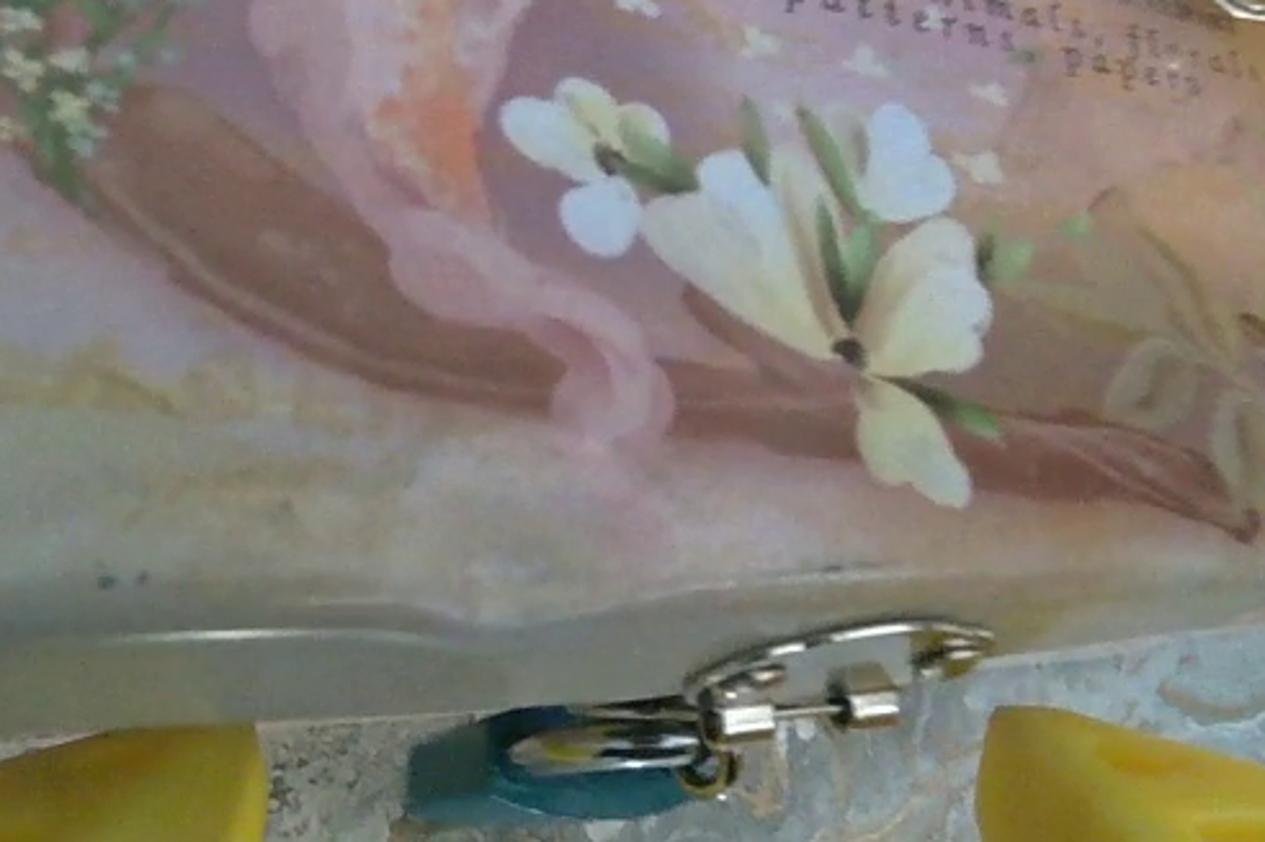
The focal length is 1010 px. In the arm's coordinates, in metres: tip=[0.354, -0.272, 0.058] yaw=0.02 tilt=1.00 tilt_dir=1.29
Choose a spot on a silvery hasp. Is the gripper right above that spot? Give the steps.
Silvery hasp: at (841, 673)
Where the gripper would land: (607, 758)
Offset right in the picture ≈ 0.001 m
Offset up in the picture ≈ 0.001 m
Picture right, in the arm's axes = (cos(yaw), sin(yaw)) = (cos(0.02), sin(0.02)) = (1.000, 0.020)
Picture up, in the arm's axes = (-sin(yaw), cos(yaw)) = (-0.020, 1.000)
Move = offset right × picture right + offset up × picture up = 0.001 × (1.000, 0.020) + 0.001 × (-0.020, 1.000) = (0.001, 0.001) m
Target = tip + move = (0.354, -0.272) + (0.001, 0.001) = (0.355, -0.271) m
Length of the move = √(0.001² + 0.001²) = 0.001 m
Lined up (within 0.02 m)? 0.001 < 0.02, so yes
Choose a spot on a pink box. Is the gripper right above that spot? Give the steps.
Pink box: at (542, 284)
Where the gripper would land: (607, 758)
Offset right in the picture ≈ -0.025 m
Offset up in the picture ≈ 0.018 m
Picture right, in the arm's axes = (cos(yaw), sin(yaw)) = (cos(0.02), sin(0.02)) = (1.000, 0.020)
Picture up, in the arm's axes = (-sin(yaw), cos(yaw)) = (-0.020, 1.000)
Move = offset right × picture right + offset up × picture up = -0.025 × (1.000, 0.020) + 0.018 × (-0.020, 1.000) = (-0.025, 0.017) m
Target = tip + move = (0.354, -0.272) + (-0.025, 0.017) = (0.329, -0.255) m
Length of the move = √((-0.025)² + 0.017²) = 0.030 m
Lined up (within 0.02 m)? 0.030 ≥ 0.02, so no
